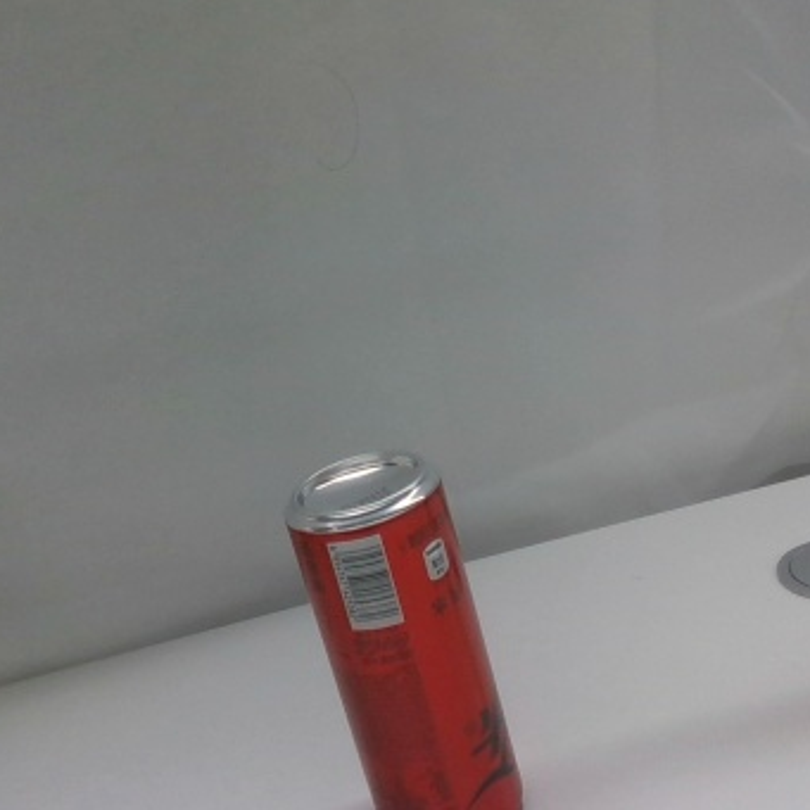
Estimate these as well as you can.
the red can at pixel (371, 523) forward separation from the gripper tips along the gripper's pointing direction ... 20.0 cm
